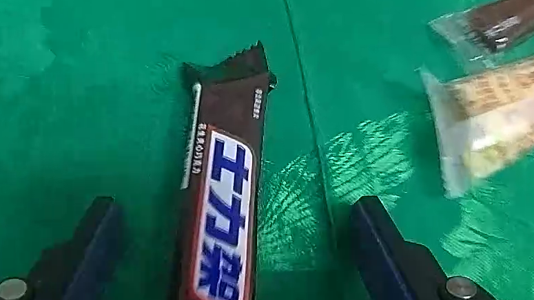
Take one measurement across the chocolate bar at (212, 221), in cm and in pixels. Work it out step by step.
Actual span ≈ 2.0 cm
Endpoints: (180, 220), (256, 224)
Span in the image = √((256 - 180)² + (224 - 220)²) = 76 px
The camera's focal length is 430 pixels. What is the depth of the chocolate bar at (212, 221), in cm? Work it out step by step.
Depth = focal length × actual span / span in the image = 430 × 2.0 / 76 = 11.3 cm
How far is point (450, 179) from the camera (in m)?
0.12
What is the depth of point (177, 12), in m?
0.16
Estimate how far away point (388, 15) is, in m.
0.16
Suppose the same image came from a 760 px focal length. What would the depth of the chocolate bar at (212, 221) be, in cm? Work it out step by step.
Depth = focal length × actual span / span in the image = 760 × 2.0 / 76 = 20.0 cm
